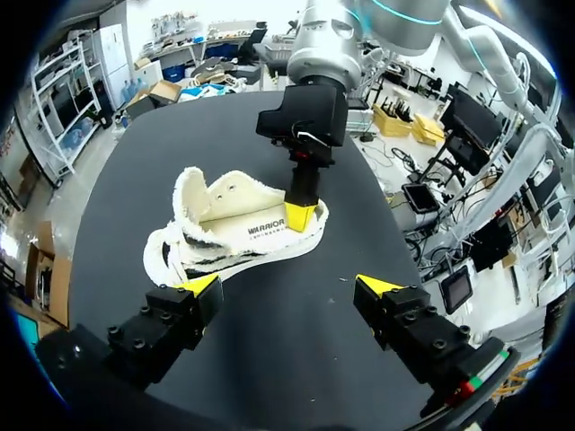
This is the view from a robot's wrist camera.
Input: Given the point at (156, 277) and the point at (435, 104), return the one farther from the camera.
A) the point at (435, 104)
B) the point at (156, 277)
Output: A)
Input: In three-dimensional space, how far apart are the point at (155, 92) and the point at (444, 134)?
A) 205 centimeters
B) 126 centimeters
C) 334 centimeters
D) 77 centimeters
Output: C)
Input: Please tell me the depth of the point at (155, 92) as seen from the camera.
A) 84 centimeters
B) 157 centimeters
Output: A)
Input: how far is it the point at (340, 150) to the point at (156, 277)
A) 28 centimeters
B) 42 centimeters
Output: B)
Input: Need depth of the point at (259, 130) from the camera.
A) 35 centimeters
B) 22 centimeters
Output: B)
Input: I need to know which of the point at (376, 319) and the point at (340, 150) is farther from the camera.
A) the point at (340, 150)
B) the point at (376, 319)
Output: A)
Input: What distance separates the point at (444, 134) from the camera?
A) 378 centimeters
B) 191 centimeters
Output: B)
